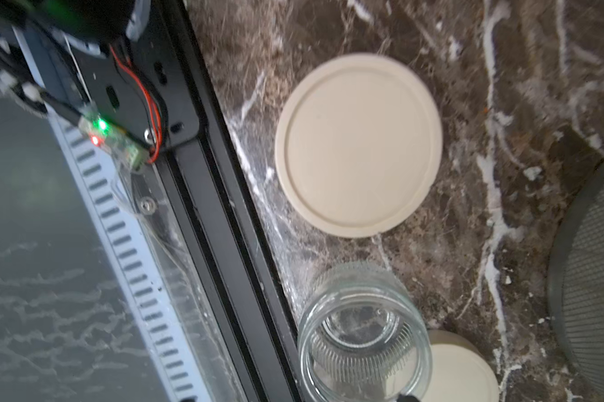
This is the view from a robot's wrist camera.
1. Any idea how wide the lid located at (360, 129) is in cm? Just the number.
7.7
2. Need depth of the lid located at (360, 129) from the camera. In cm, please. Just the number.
14.2
